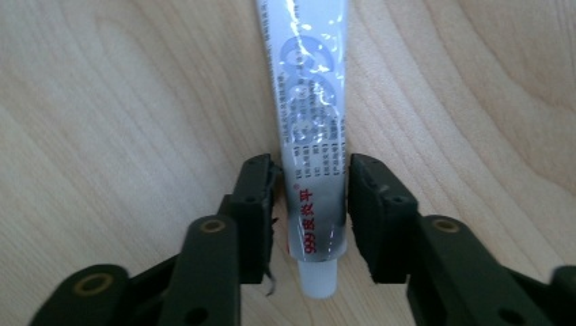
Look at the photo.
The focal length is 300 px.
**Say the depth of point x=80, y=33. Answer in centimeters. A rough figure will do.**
Its depth is about 9cm.

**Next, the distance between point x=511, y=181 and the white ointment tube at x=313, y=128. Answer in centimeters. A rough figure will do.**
Best guess: 9cm.

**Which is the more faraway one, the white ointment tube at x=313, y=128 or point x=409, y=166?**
My answer is point x=409, y=166.

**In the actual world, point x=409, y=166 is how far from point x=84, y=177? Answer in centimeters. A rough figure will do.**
Close to 12cm.

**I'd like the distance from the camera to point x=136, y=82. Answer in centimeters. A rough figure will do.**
Depth: 10cm.

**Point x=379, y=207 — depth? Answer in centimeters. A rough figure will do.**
I'd estimate 7cm.

